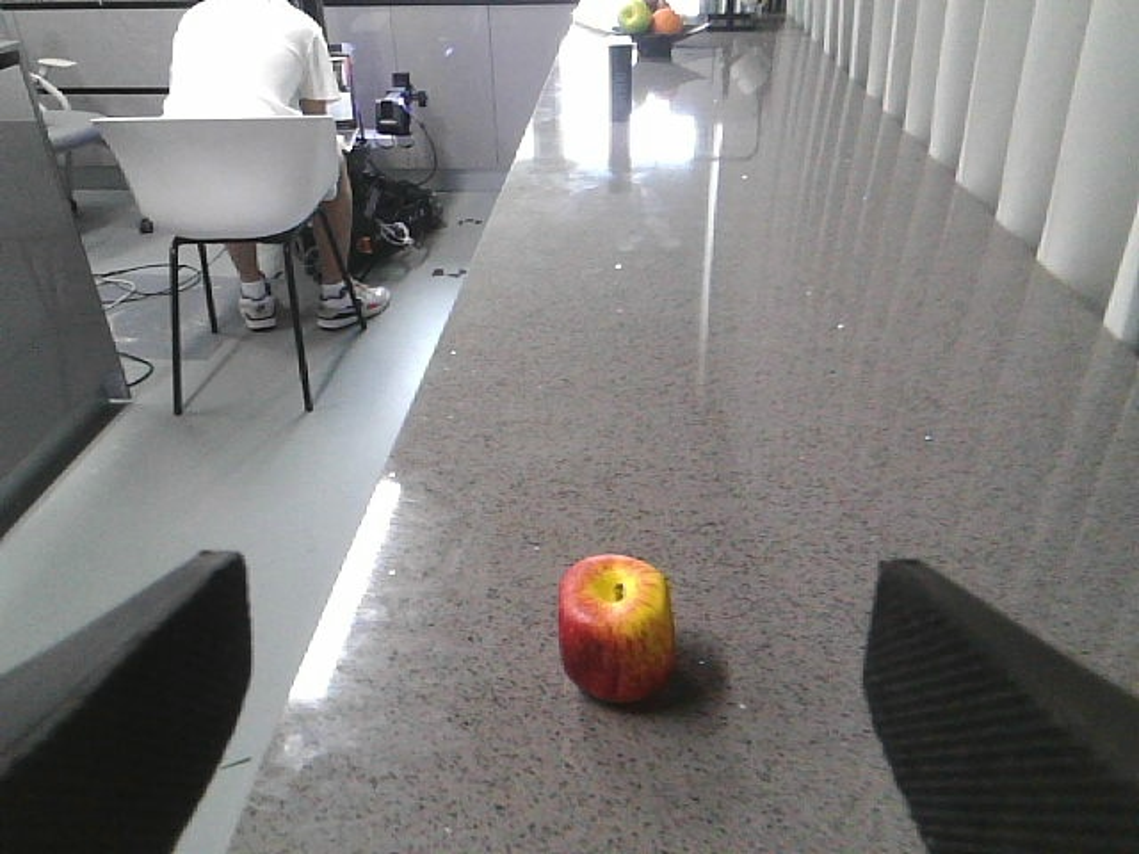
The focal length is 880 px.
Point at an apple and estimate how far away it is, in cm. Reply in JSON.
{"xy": [614, 605], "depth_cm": 46.8}
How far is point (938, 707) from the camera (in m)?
0.101
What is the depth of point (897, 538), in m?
0.607
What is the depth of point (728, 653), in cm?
52.2
